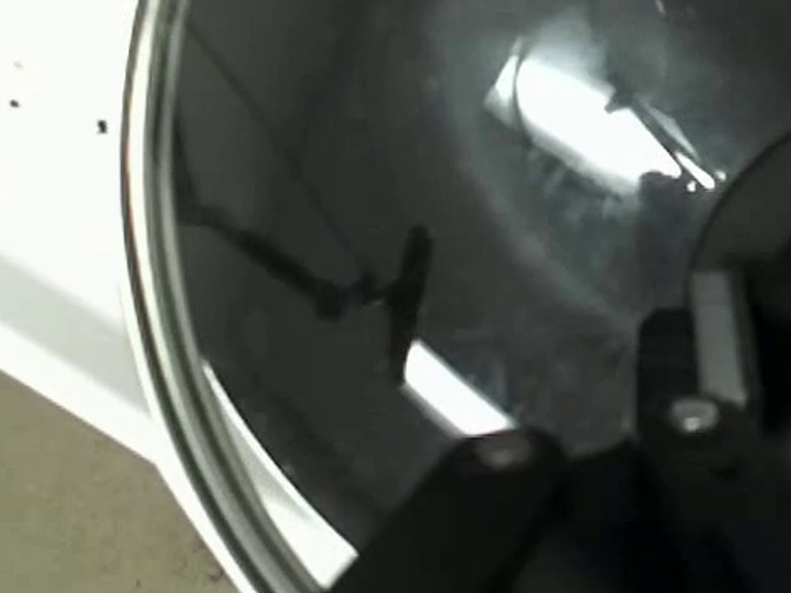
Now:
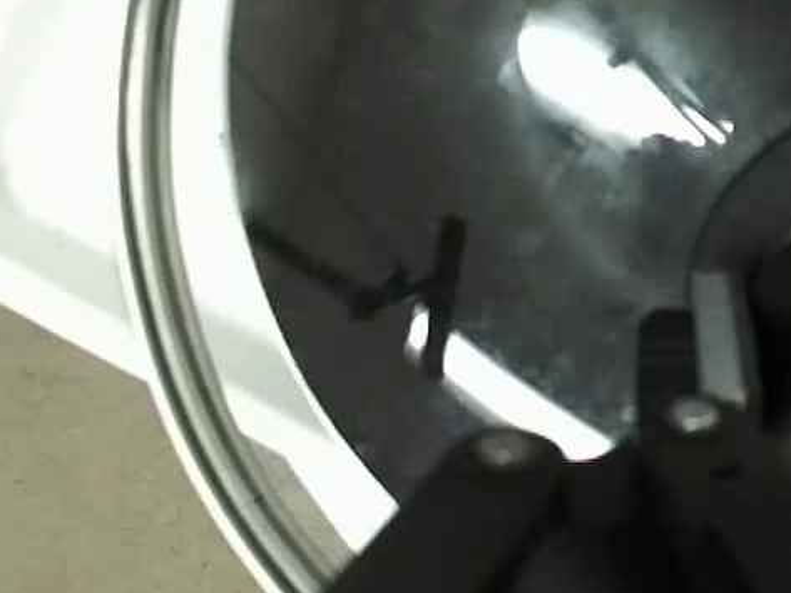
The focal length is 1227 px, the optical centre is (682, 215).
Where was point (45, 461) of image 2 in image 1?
out of view
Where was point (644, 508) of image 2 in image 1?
on the gripper
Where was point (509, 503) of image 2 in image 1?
on the gripper
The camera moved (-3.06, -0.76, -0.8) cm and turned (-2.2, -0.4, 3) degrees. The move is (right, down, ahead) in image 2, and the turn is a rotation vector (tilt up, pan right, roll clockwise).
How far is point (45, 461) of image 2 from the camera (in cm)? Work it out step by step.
Same point in image 1: out of view, so can't triangulate
Depth ≈ 130.9 cm
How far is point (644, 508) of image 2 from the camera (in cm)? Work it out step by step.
Same point in image 1: it moves with the camera, so can't triangulate
Depth ≈ 11.9 cm
